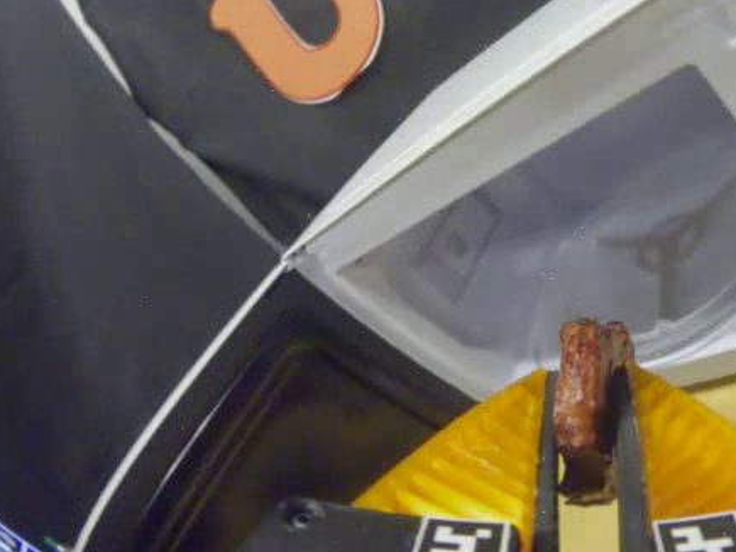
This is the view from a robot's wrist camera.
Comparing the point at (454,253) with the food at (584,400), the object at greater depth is the point at (454,253).
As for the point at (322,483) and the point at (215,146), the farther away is the point at (215,146).
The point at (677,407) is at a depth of 11 cm.
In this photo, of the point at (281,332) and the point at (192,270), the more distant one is the point at (192,270).
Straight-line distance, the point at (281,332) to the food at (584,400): 23 cm.
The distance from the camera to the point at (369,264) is 35 cm.
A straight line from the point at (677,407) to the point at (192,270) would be 91 cm long.
